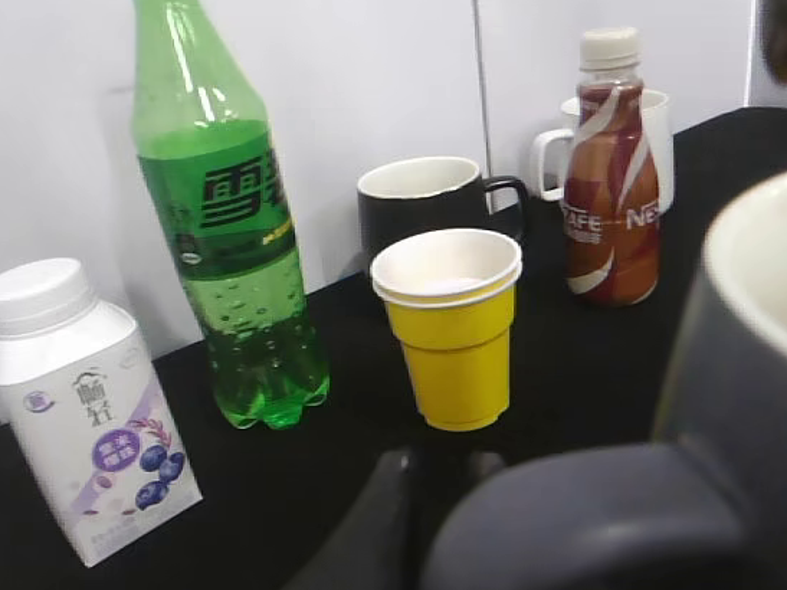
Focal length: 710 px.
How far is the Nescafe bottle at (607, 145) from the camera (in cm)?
40.2
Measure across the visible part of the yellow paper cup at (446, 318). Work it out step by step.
Physical size ≈ 10.0 cm
Opposite edges: (446, 230), (446, 429)
Size in pixels = 429 − 230 = 199 px
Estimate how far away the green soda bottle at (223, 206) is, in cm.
30.9
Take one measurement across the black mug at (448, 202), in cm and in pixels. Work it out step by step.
Physical size ≈ 11.7 cm
Opposite edges: (359, 217), (527, 190)
Size in pixels = √((527 − 359)² + (217 − 190)²) = 170 px
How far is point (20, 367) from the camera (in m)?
0.265
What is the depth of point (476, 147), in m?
0.577
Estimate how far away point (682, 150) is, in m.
0.684
